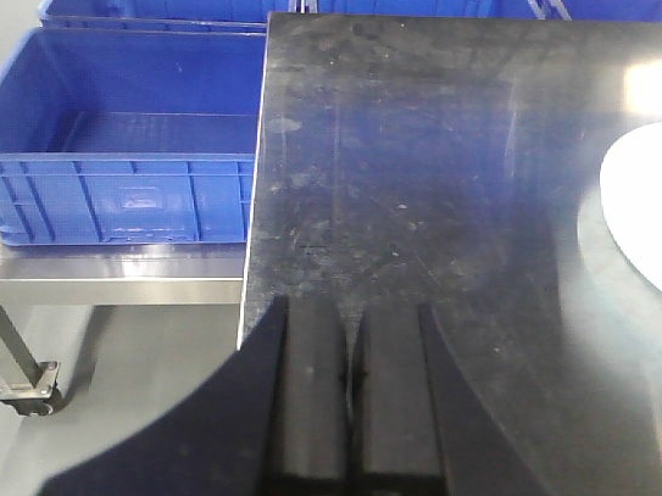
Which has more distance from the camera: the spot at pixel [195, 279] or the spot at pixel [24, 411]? spot at pixel [24, 411]
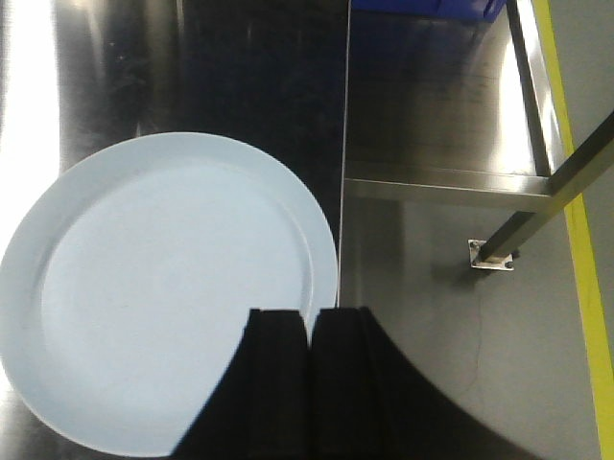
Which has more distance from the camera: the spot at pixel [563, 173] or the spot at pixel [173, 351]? spot at pixel [563, 173]
